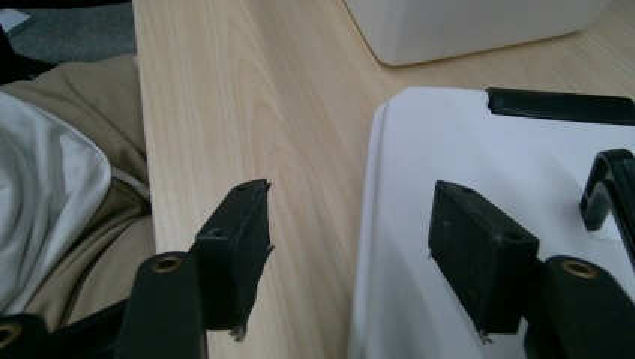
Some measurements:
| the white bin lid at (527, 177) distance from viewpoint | 14.4 cm |
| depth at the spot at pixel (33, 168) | 24.9 cm |
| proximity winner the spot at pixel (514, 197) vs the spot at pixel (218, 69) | The spot at pixel (514, 197) |
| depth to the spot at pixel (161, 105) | 20.5 cm |
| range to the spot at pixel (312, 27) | 24.1 cm |
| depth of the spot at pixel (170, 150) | 18.8 cm |
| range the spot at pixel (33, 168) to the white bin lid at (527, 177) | 32.8 cm |
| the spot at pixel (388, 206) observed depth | 13.9 cm |
